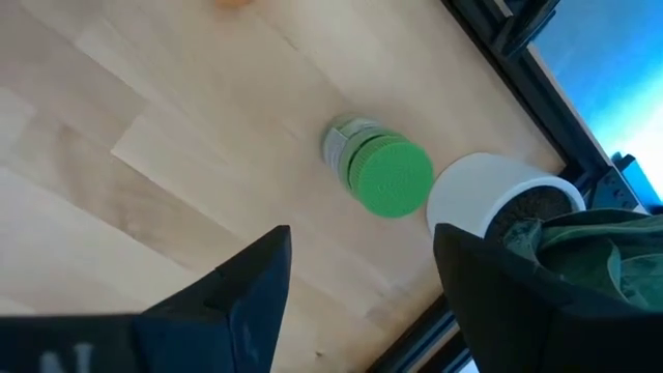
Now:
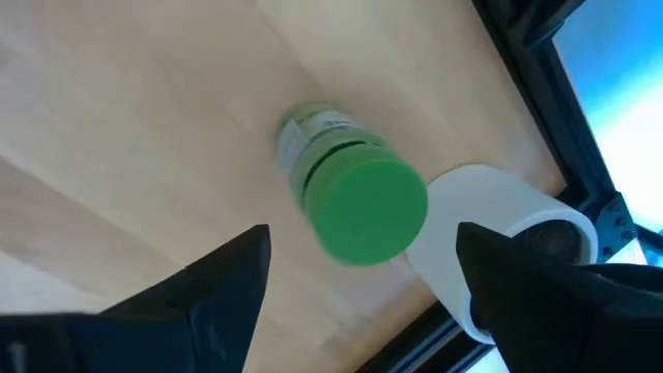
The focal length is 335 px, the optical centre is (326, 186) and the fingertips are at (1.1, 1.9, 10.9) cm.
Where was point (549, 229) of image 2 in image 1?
[540, 195]
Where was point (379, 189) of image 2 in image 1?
[398, 164]
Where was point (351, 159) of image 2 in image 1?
[378, 146]
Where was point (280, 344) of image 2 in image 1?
[331, 314]
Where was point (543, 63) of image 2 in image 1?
[524, 67]
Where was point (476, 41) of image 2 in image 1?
[468, 56]
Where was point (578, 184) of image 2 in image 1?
[574, 163]
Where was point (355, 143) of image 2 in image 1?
[380, 137]
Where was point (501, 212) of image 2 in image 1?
[497, 184]
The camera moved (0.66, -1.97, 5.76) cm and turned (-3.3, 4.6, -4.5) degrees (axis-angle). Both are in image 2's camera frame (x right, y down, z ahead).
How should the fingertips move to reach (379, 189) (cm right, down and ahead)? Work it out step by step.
Same point in image 1: (398, 164)
Lens distortion: small
Corrected for the turn = (398, 164) rotated by (3.3, -4.6, 4.5) degrees = (373, 150)
Disparity in y = 150 - 189 = -39 px
Pixels from centre = 150 - 186 = -36 px
Depth = (focal length * move down - pixels from centre * move ahead) / disparity = (335 * (-1.97) - (-36) * 5.76) / (-39) = (-659.95 - (-207.36)) / (-39) = -452.59 / (-39) = 11.6 cm
Right of the camera = (x - centre x) * depth / focal length = (379 - 326) * 11.6 / 335 = 1.8 cm
Down from the camera = (y - centre y) * depth / focal length = (189 - 186) * 11.6 / 335 = 0.1 cm
Offset = (right, down, depth) - fingertips = (1.8, 0.1, 11.6) - (1.1, 1.9, 10.9) = (0.7, -1.8, 0.7) cm
Between the fingers? maybe
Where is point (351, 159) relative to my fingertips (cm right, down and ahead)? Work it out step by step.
Same point in image 1: (378, 146)
Lens distortion: small
Corrected for the turn = (378, 146) rotated by (3.3, -4.6, 4.5) degrees = (355, 130)
Disparity in y = 130 - 159 = -29 px
Pixels from centre = 130 - 186 = -56 px
Depth = (focal length * move down - pixels from centre * move ahead) / disparity = (335 * (-1.97) - (-56) * 5.76) / (-29) = (-659.95 - (-322.56)) / (-29) = -337.39 / (-29) = 11.6 cm
Right of the camera = (x - centre x) * depth / focal length = (351 - 326) * 11.6 / 335 = 0.9 cm
Down from the camera = (y - centre y) * depth / focal length = (159 - 186) * 11.6 / 335 = -0.9 cm
Offset = (right, down, depth) - fingertips = (0.9, -0.9, 11.6) - (1.1, 1.9, 10.9) = (-0.2, -2.8, 0.7) cm
Between the fingers? no
